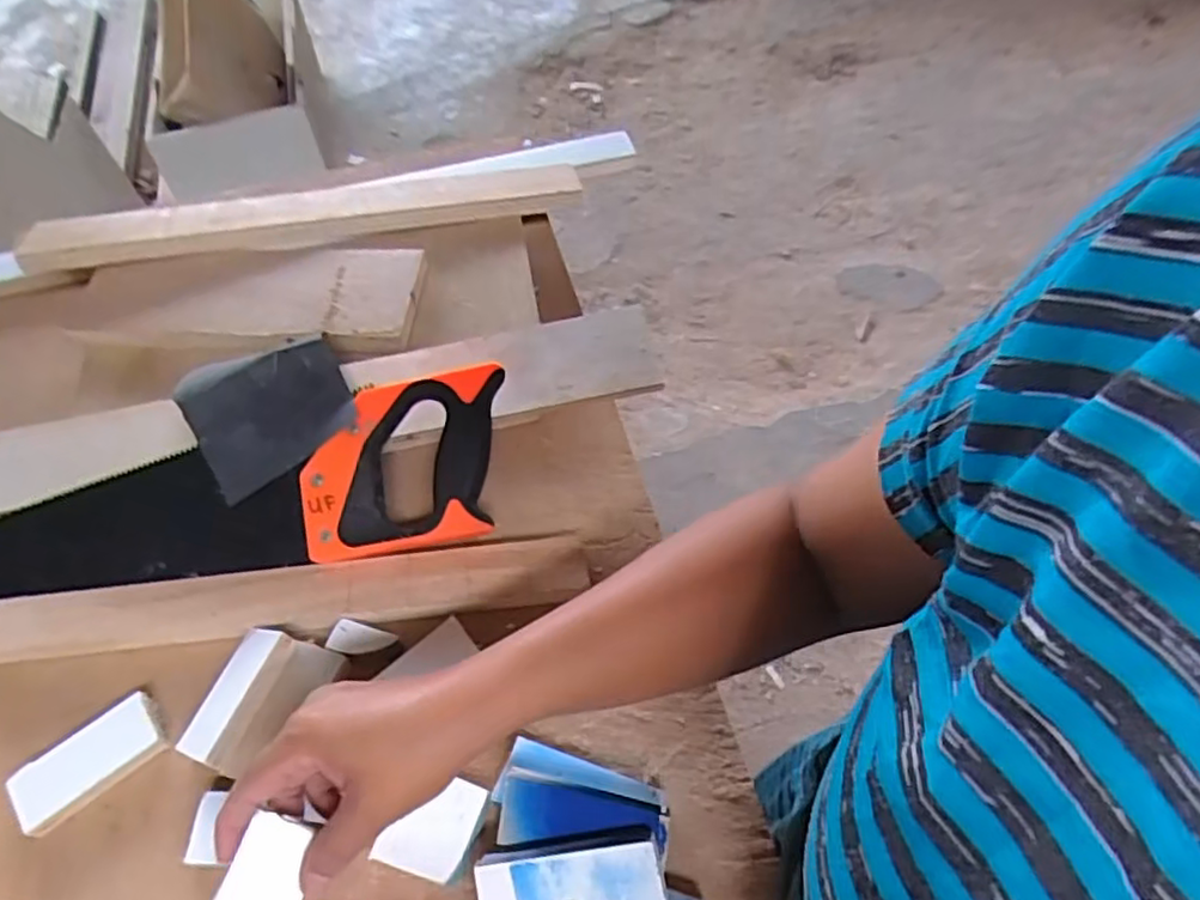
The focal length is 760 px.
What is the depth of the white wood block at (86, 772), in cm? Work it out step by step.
Edges: (14, 813), (159, 715)
Physical size ≈ 10.5 cm
Apparent size = √((159 − 14)² + (813 − 715)²) = 175 px
Depth = focal length × physical size / apparent size = 760 × 10.5 / 175 = 45.6 cm
